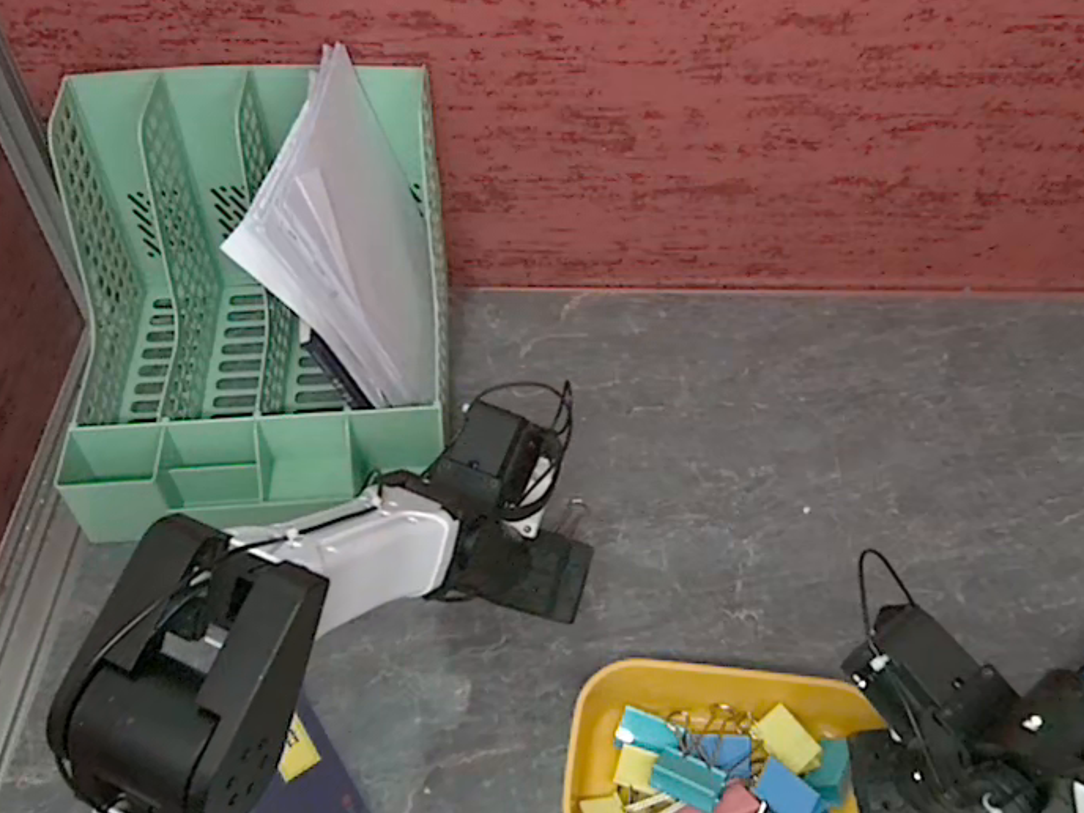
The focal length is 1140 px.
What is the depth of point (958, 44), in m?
1.031
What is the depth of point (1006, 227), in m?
1.204
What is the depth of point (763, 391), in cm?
115.5
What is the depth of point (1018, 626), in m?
0.994
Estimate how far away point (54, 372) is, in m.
1.201
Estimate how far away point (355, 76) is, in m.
1.048
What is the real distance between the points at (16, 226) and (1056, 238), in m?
1.060
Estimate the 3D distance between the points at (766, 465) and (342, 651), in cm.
42.7
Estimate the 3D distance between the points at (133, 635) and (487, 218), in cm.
73.1
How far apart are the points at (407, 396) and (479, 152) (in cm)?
25.5
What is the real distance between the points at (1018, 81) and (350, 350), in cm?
66.5
